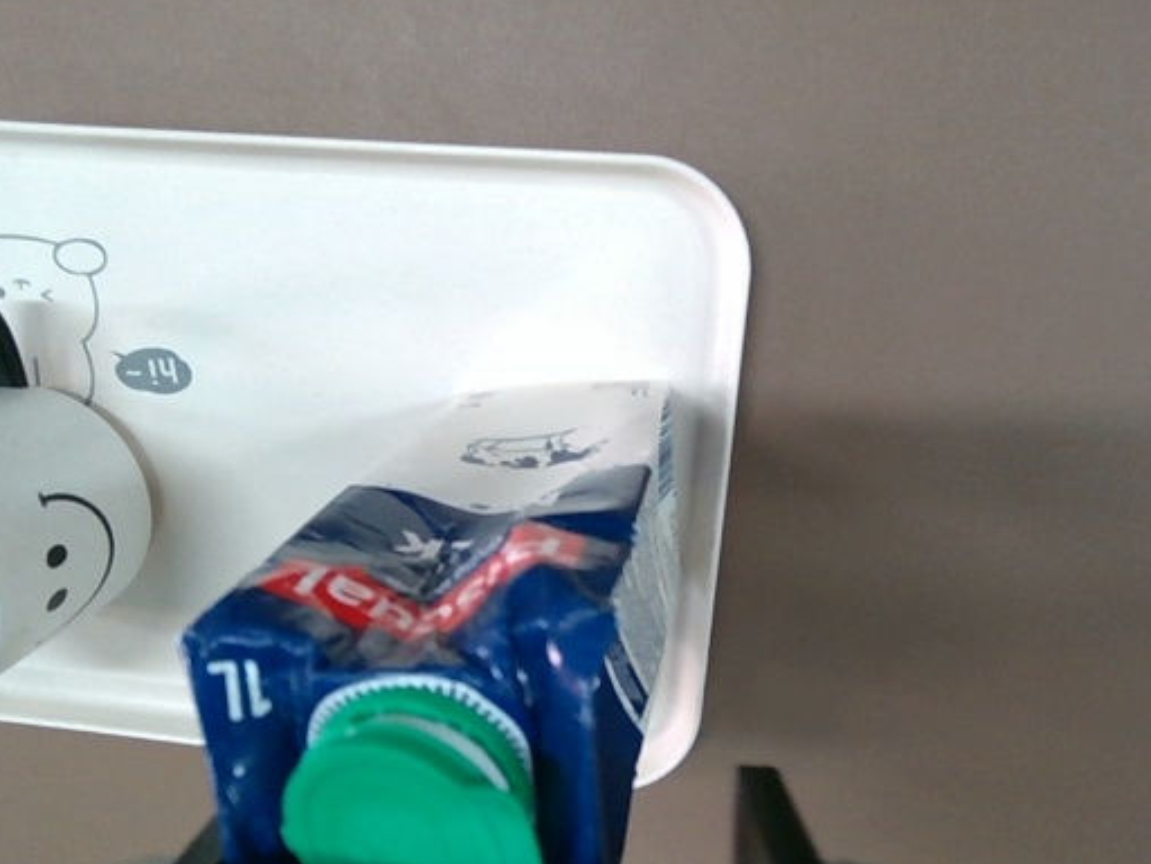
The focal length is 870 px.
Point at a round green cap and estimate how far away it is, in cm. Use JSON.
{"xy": [410, 793], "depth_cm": 10.2}
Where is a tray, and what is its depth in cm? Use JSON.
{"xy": [279, 298], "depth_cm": 29.2}
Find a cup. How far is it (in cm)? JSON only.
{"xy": [5, 511], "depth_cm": 24.3}
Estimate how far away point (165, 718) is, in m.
0.335
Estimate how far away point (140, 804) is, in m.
0.352
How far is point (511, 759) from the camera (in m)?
0.104
